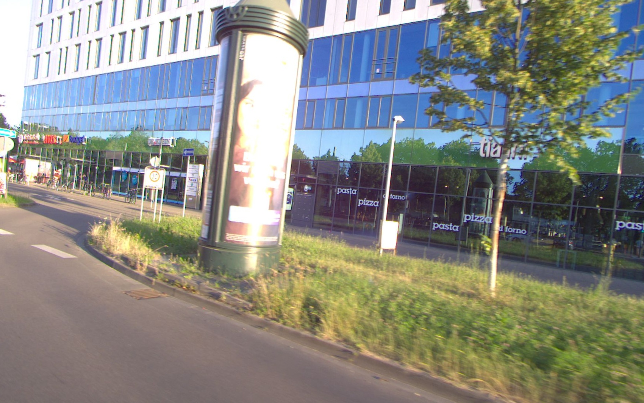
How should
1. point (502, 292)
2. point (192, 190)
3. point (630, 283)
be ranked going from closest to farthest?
point (502, 292) < point (630, 283) < point (192, 190)

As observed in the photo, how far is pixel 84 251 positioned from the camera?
7713mm

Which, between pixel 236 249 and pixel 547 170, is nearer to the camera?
pixel 236 249

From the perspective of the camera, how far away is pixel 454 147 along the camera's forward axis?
57.8 ft

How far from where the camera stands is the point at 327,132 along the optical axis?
2130 cm

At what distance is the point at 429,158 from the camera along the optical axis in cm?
1821

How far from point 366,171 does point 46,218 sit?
36.0 meters

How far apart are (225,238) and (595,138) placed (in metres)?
6.12

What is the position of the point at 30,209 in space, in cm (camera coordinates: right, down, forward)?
(-1212, 31, 1520)

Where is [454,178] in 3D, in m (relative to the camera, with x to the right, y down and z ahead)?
(14.12, -2.31, 40.55)

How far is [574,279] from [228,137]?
12.6 meters

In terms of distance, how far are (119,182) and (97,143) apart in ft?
17.7

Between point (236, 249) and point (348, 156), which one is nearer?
point (236, 249)

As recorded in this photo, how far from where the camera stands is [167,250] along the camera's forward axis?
25.0ft

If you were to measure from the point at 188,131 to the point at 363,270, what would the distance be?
23.5 meters

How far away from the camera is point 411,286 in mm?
6430

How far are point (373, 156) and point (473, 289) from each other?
1290 centimetres

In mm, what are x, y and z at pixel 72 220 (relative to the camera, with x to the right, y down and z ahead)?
(-8640, 617, 12712)

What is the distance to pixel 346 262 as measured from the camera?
29.5ft

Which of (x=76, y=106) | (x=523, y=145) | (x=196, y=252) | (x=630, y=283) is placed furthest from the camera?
(x=76, y=106)

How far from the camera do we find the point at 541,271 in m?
13.7

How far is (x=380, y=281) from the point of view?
22.1 feet

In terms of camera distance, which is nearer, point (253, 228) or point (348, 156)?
point (253, 228)
